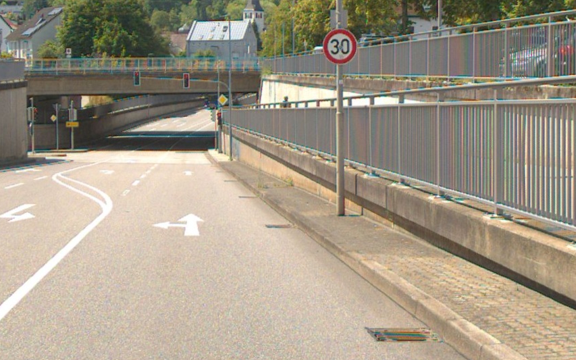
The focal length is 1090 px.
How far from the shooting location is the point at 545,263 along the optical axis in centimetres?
923

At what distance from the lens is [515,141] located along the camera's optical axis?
415 inches

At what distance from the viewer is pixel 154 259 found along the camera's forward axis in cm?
1348

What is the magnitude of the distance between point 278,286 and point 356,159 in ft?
29.8

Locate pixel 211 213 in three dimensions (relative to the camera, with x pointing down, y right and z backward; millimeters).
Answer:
(627, -1525, -21620)

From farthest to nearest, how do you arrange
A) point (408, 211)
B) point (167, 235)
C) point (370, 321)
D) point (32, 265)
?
point (167, 235)
point (408, 211)
point (32, 265)
point (370, 321)

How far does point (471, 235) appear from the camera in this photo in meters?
11.5

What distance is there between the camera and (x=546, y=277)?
9.19 metres

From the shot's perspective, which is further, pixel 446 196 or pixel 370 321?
pixel 446 196

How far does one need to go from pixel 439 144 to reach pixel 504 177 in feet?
8.71

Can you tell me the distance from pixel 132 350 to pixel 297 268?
194 inches

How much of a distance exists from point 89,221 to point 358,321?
10.8 metres

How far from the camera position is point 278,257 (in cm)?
1383

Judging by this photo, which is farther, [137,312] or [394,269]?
[394,269]

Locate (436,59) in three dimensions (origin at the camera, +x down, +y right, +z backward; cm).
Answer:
(-309, 396, -2916)

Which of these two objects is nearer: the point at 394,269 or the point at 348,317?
the point at 348,317

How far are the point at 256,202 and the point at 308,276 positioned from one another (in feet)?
43.7

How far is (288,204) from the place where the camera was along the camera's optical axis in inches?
860

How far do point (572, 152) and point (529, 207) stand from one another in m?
1.32

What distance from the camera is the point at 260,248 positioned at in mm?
14954

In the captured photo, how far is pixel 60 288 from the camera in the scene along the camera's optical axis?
35.2 feet

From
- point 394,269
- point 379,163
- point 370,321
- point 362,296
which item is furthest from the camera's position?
point 379,163

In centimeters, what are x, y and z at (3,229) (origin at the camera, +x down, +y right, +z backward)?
(75, -453, -1731)
